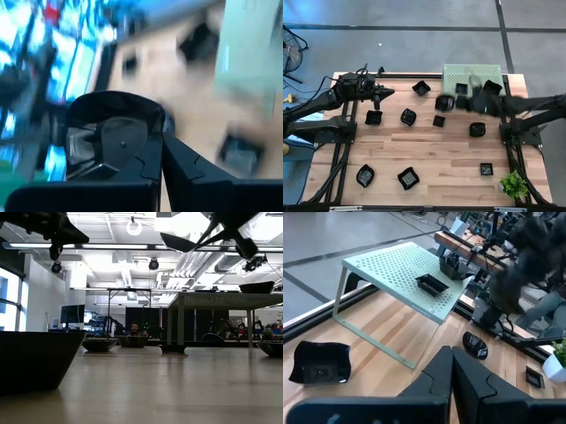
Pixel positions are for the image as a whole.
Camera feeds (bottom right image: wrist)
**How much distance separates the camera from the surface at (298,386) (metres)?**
0.339 metres

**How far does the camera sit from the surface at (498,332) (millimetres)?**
712 millimetres

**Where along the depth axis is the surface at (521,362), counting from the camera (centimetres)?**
65.9 centimetres

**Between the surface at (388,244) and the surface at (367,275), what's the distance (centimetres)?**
335.0 centimetres

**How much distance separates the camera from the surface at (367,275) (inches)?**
15.7 inches

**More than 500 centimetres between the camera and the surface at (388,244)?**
No

